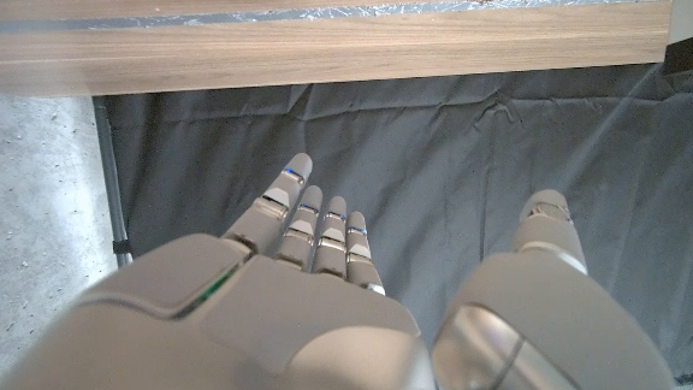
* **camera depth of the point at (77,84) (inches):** 17
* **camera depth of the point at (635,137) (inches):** 23
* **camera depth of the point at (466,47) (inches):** 14
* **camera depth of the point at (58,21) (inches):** 10
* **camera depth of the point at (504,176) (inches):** 23
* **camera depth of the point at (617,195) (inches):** 24
